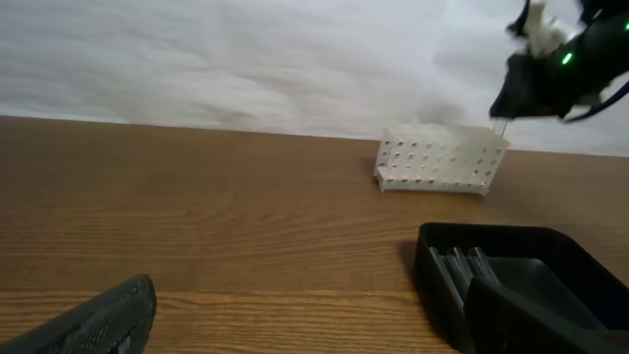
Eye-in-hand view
Query: Which direction and how far sideways to align the fingertips with the white perforated plastic test-tube rack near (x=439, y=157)?
A. left by 7.3in B. right by 7.3in
Result: B
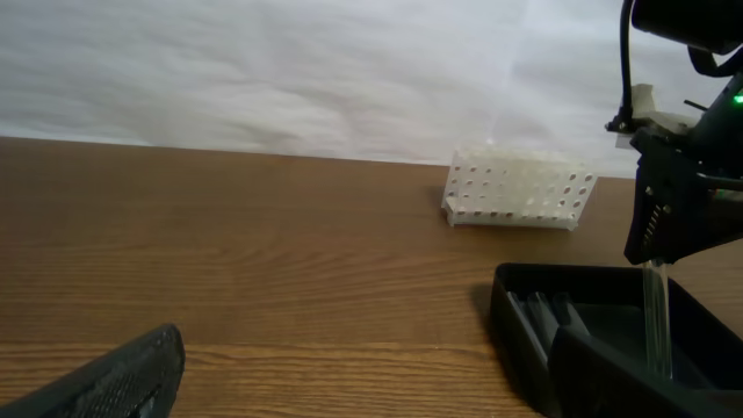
Query: Which direction and how far sideways to align the fingertips with the white perforated plastic test-tube rack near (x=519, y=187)?
A. right by 7.3in B. left by 7.3in
Result: A
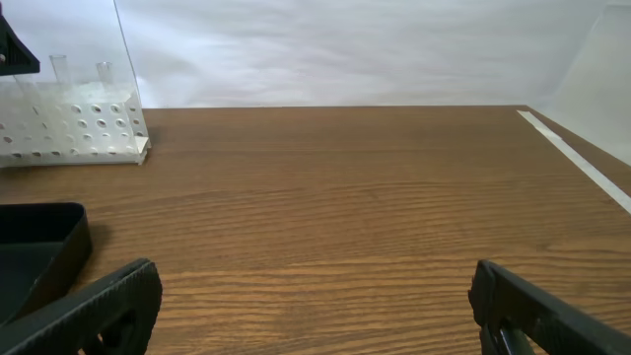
Query: Which direction and how far sideways to align the fingertips with the white perforated plastic test-tube rack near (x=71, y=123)?
A. left by 12.6in B. right by 12.6in
Result: A
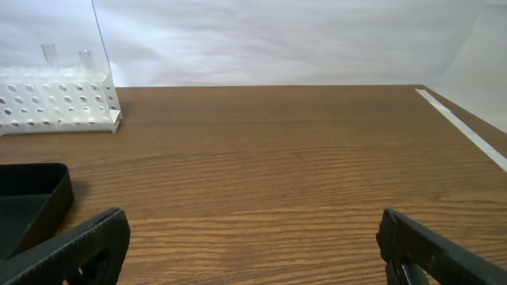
Query: Which direction and how far sideways to align the fingertips with the white perforated plastic test-tube rack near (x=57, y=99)?
A. right by 12.6in B. left by 12.6in
Result: B
